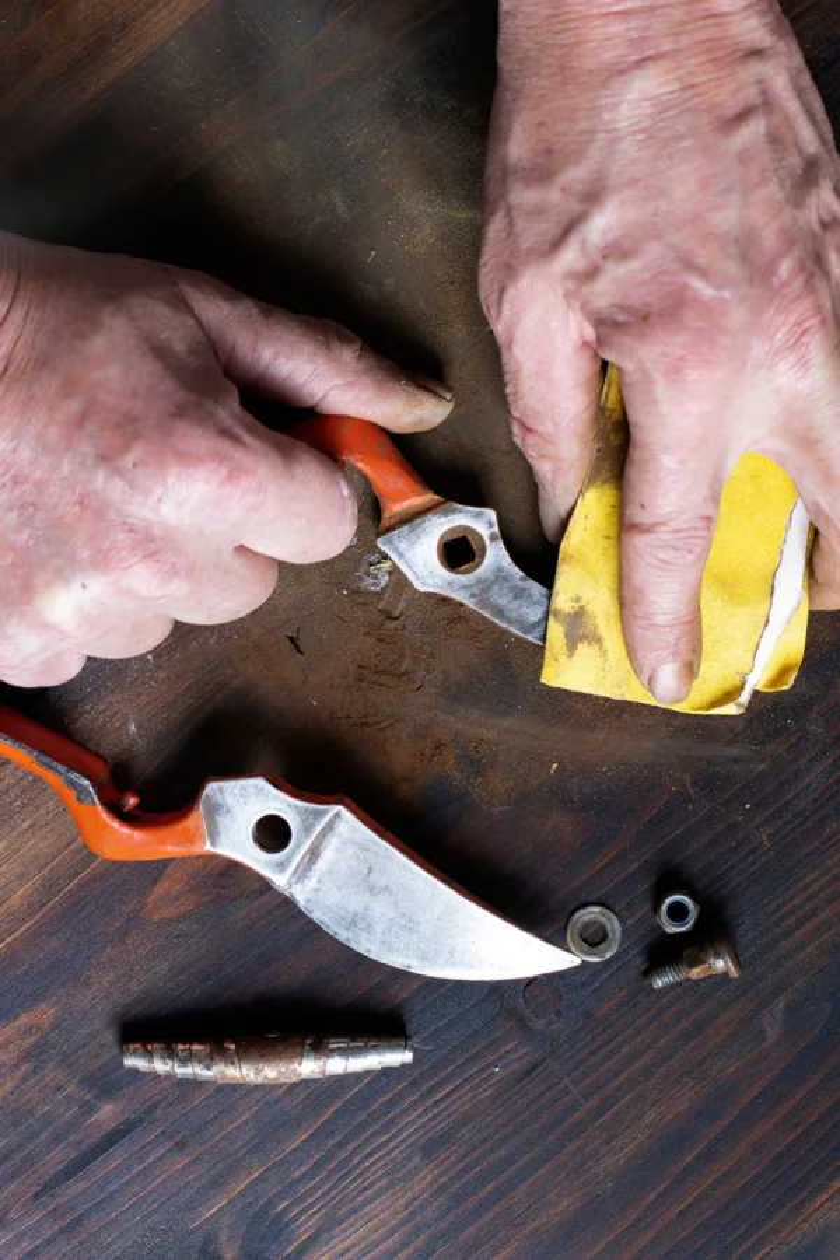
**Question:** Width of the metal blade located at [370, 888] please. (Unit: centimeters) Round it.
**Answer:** About 3 centimeters.

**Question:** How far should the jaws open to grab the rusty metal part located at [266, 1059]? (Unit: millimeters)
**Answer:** It measures about 12 millimeters.

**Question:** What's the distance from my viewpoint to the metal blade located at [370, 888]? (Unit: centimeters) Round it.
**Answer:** About 40 centimeters from the camera.

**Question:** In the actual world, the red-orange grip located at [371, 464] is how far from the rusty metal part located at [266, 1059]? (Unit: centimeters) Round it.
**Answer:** Just about 15 centimeters.

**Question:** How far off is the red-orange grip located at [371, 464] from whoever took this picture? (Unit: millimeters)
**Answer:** 392 millimeters or so.

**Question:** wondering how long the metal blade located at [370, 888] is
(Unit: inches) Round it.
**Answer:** My estimate is 4 inches.

